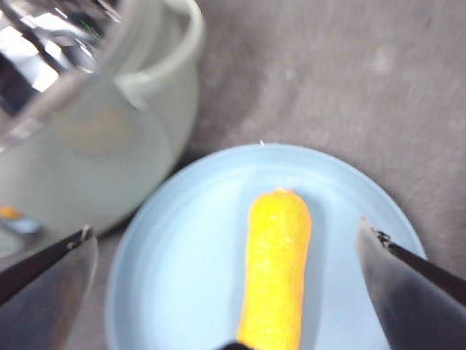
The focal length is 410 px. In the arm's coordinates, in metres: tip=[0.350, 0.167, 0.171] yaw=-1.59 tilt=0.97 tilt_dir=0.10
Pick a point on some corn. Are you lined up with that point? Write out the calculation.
Corn: pixel (276, 274)
Where the gripper would land if it went straight down: (263, 321)
Gap right in the picture ≈ 0.009 m
Gap up in the picture ≈ 0.024 m
Picture right, in the arm's axes = (cos(yaw), sin(yaw)) = (cos(-1.59), sin(-1.59)) = (-0.019, -1.000)
Picture up, in the arm's axes = (-sin(yaw), cos(yaw)) = (1.000, -0.019)
Move = gap right × picture right + gap up × picture up = 0.009 × (-0.019, -1.000) + 0.024 × (1.000, -0.019) = (0.024, -0.009) m
Goal = tip + move = (0.350, 0.167) + (0.024, -0.009) = (0.374, 0.158) m
Distance to move = √(0.024² + (-0.009)²) = 0.026 m
Lined up (within 0.02 m)? 0.026 ≥ 0.02, so no
